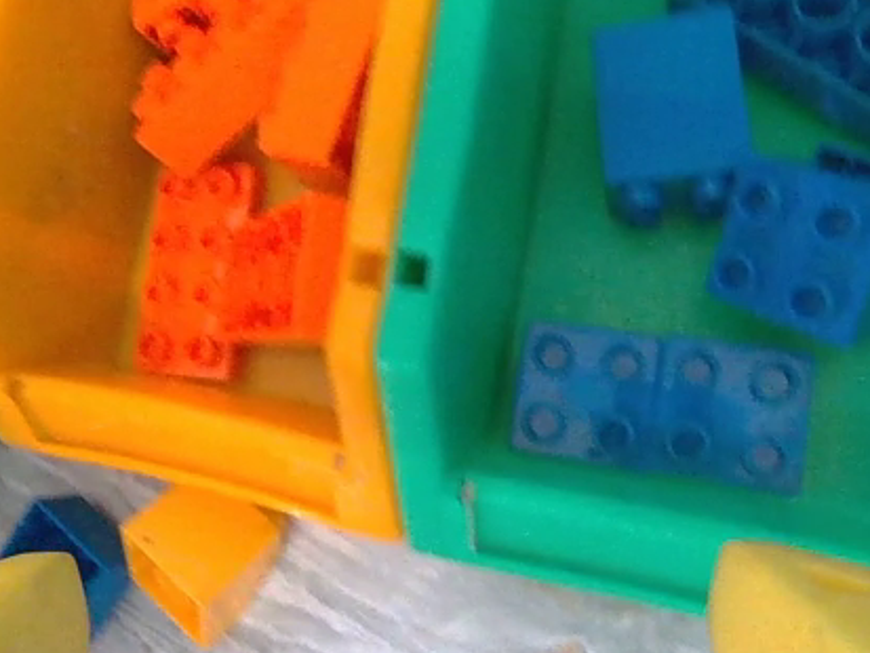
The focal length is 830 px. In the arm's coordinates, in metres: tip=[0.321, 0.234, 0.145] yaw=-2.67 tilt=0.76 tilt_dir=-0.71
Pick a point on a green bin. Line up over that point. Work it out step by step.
Green bin: at (618, 540)
Spot straight below the gripper: (531, 539)
Gap right in the picture ≈ 0.018 m
Gap up in the picture ≈ 0.000 m
Picture right, in the arm's axes = (cos(yaw), sin(yaw)) = (cos(-2.67), sin(-2.67)) = (-0.891, -0.454)
Picture up, in the arm's axes = (-sin(yaw), cos(yaw)) = (0.454, -0.891)
Move = gap right × picture right + gap up × picture up = 0.018 × (-0.891, -0.454) + 0.000 × (0.454, -0.891) = (-0.016, -0.008) m
New position = tip + move = (0.321, 0.234) + (-0.016, -0.008) = (0.305, 0.226) m
Length of the move = √((-0.016)² + (-0.008)²) = 0.018 m
Lined up already (within 0.02 m)? 0.018 < 0.02, so yes
